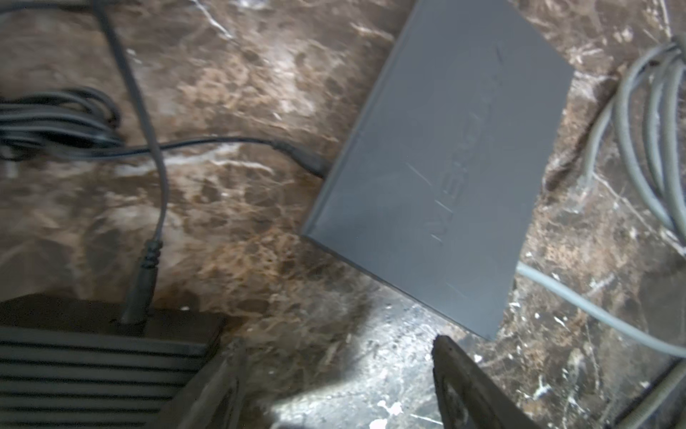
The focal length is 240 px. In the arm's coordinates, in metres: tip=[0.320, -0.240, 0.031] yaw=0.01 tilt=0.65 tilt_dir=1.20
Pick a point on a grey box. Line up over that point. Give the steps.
Grey box: pixel (422, 207)
Where the gripper would land: (325, 334)
Gap right in the picture ~ 0.038 m
Gap up in the picture ~ 0.055 m
Picture right, in the arm's axes = (cos(yaw), sin(yaw)) = (cos(0.01), sin(0.01)) = (1.000, 0.010)
Picture up, in the arm's axes = (-sin(yaw), cos(yaw)) = (-0.010, 1.000)
Move = gap right * picture right + gap up * picture up = 0.038 * (1.000, 0.010) + 0.055 * (-0.010, 1.000) = (0.037, 0.055) m
New position = tip + move = (0.320, -0.240) + (0.037, 0.055) = (0.357, -0.185) m
Distance to move = sqrt(0.037**2 + 0.055**2) = 0.066 m
Lined up already (within 0.02 m)? 0.066 >= 0.02, so no
